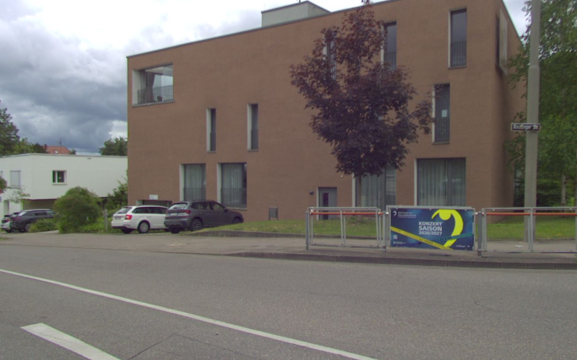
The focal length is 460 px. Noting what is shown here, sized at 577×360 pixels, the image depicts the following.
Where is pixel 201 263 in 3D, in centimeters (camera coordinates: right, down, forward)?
(-216, 202, 1148)

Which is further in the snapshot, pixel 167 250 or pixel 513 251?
pixel 167 250

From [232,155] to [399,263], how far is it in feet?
58.7

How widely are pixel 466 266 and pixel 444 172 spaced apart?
39.5ft

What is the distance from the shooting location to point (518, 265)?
912cm

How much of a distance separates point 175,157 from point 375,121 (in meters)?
16.7

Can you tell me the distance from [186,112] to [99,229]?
9374mm

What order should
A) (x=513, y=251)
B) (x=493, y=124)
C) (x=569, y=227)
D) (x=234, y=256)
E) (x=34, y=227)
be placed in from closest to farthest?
(x=513, y=251) → (x=234, y=256) → (x=569, y=227) → (x=493, y=124) → (x=34, y=227)

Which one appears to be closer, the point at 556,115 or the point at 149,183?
the point at 556,115

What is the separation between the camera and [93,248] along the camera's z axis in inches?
705

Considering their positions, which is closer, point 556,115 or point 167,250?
point 167,250

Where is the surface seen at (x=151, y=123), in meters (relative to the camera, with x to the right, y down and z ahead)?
(-8.94, -3.59, 30.21)

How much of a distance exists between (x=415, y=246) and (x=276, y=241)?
5673 mm

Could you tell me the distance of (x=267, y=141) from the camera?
25.3m

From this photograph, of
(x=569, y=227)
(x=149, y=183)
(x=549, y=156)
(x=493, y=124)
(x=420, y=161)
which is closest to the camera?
(x=569, y=227)

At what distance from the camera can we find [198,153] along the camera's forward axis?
27995 mm

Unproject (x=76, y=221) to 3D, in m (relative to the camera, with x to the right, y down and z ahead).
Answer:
(-13.38, 2.58, 29.16)

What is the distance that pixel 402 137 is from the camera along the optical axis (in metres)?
15.9

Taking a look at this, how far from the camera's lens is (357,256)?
1052 centimetres

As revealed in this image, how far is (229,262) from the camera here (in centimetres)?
1147

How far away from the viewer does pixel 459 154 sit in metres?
19.8

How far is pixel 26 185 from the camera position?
161ft

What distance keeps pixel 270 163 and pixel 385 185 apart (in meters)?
6.49
